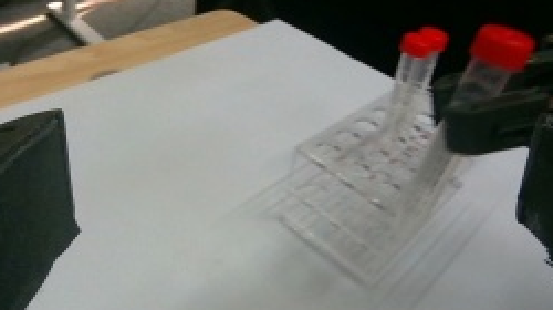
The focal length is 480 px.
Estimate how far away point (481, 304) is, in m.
0.323
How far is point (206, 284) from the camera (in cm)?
30.9
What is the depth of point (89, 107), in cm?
44.7
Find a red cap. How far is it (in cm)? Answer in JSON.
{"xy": [503, 47], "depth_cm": 18.5}
